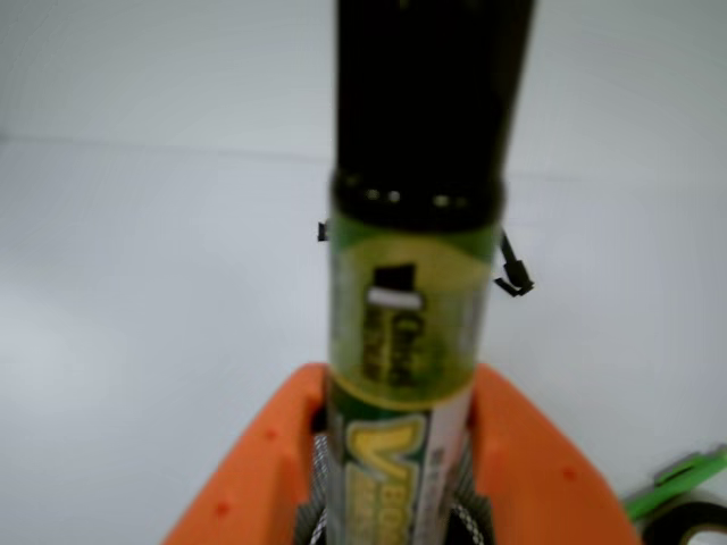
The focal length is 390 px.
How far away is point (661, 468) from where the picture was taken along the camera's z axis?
20.9 cm

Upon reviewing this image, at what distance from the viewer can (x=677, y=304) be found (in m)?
0.285

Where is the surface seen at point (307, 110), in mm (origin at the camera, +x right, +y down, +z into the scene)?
(-72, -175, 403)

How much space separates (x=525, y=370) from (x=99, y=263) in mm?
351

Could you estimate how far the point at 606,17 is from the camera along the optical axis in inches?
12.20

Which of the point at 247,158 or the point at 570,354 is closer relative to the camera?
the point at 570,354

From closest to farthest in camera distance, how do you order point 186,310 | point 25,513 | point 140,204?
1. point 25,513
2. point 186,310
3. point 140,204

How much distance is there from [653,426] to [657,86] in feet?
0.954

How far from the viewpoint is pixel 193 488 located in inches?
8.25

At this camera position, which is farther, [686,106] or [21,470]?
[686,106]

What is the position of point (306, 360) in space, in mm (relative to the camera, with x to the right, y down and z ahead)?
(-47, 55, 260)

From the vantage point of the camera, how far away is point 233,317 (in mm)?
288

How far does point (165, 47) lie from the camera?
0.387 m

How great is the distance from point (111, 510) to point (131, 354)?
0.100m

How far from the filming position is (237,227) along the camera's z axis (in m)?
0.360

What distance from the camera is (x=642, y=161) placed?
38.0cm

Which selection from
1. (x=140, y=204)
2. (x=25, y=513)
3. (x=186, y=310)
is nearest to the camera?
(x=25, y=513)

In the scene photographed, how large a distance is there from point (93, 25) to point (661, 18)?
0.520 meters

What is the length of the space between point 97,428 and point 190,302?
0.101 m

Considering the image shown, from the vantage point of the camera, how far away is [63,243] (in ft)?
1.162

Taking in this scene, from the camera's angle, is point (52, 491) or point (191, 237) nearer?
point (52, 491)

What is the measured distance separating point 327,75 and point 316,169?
3.66 inches

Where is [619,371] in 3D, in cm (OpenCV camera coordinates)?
(15.6, 6.0, 25.0)
